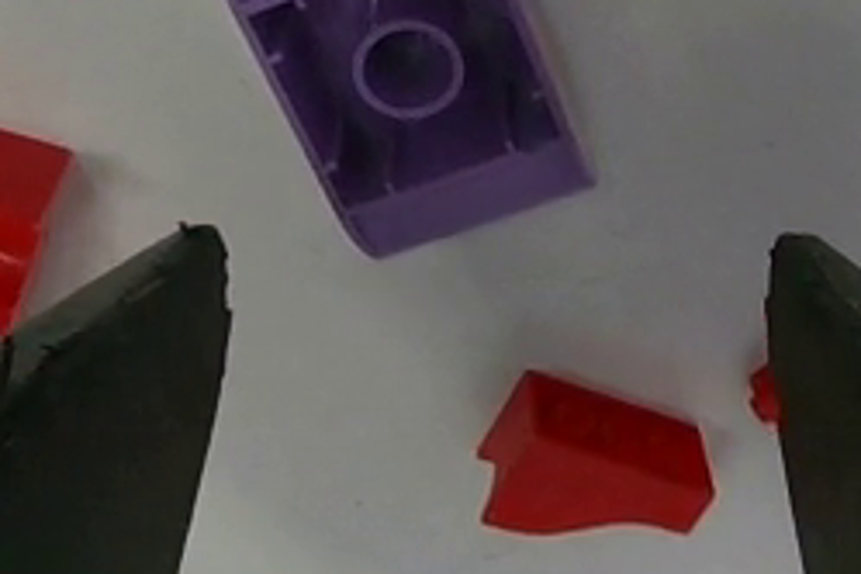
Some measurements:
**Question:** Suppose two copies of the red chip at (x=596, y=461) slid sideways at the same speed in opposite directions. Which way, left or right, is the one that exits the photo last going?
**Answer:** left

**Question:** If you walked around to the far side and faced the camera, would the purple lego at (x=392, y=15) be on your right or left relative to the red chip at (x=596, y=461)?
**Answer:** right

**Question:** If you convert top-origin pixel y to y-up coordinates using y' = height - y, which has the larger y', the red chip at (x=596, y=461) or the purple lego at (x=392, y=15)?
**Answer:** the purple lego

